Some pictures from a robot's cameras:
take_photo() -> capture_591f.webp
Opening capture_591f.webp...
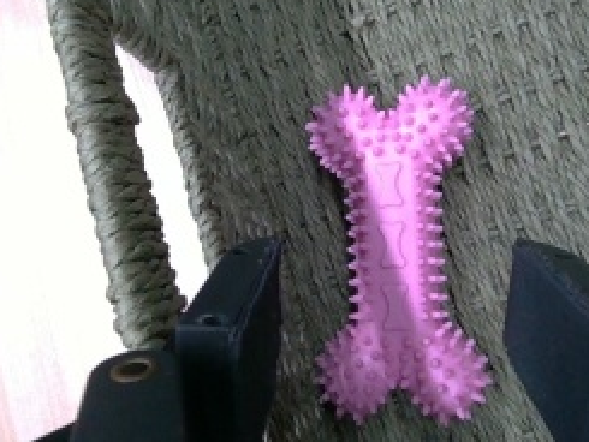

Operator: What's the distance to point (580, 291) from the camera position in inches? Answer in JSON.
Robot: {"value_in": 3.0}
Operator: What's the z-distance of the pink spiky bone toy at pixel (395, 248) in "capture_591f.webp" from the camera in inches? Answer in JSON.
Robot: {"value_in": 6.8}
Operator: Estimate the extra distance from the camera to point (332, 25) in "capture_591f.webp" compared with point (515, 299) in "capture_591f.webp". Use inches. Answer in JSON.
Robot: {"value_in": 4.6}
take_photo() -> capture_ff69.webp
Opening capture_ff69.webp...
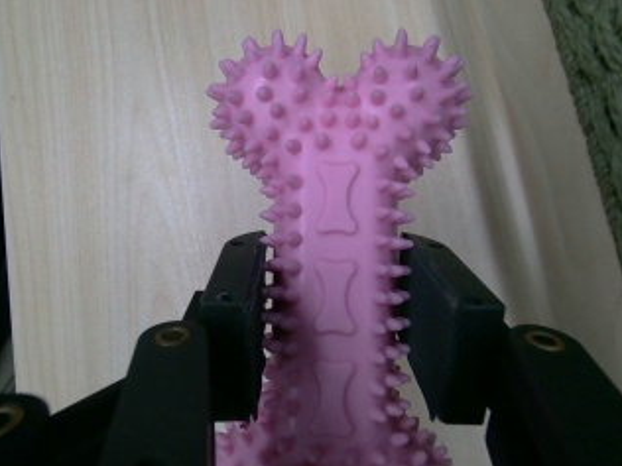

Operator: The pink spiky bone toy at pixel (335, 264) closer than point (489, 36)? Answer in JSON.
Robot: {"value": true}
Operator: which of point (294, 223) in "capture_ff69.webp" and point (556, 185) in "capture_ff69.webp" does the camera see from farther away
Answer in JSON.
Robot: {"value": "point (556, 185) in \"capture_ff69.webp\""}
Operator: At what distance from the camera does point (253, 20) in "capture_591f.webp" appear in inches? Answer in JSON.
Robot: {"value_in": 9.0}
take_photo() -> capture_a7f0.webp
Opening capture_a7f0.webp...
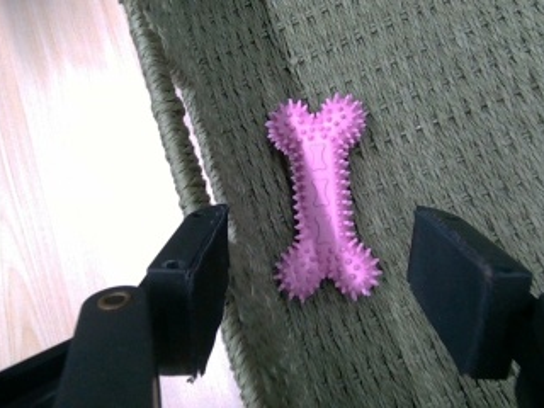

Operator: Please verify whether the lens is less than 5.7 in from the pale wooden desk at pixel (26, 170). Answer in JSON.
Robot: {"value": false}
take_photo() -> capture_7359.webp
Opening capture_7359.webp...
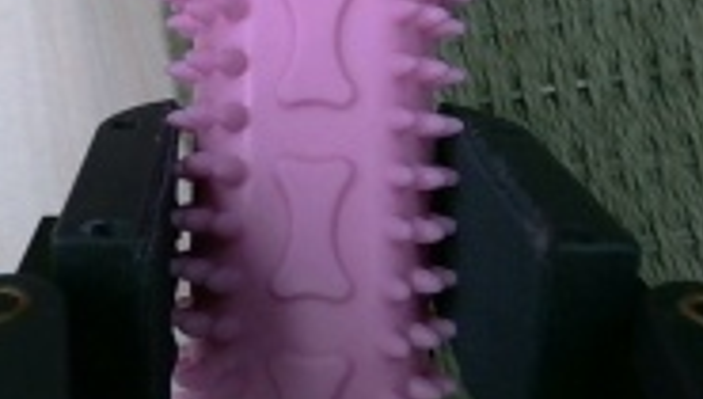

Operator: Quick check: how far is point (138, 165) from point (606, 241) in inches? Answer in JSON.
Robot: {"value_in": 1.6}
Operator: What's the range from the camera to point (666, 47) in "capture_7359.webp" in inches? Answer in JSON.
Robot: {"value_in": 10.5}
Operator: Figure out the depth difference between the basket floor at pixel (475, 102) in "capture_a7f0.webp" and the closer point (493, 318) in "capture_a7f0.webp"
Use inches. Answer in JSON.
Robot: {"value_in": 6.2}
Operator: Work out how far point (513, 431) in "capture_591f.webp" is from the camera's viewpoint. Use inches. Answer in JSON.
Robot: {"value_in": 7.1}
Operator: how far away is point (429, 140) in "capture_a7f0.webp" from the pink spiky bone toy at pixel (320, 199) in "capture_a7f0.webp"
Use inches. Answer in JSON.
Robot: {"value_in": 3.3}
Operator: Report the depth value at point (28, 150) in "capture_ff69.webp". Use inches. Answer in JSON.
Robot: {"value_in": 7.5}
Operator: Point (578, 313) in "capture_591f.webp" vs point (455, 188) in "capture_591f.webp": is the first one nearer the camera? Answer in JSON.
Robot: {"value": true}
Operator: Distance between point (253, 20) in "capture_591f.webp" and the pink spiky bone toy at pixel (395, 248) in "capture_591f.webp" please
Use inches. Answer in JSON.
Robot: {"value_in": 4.8}
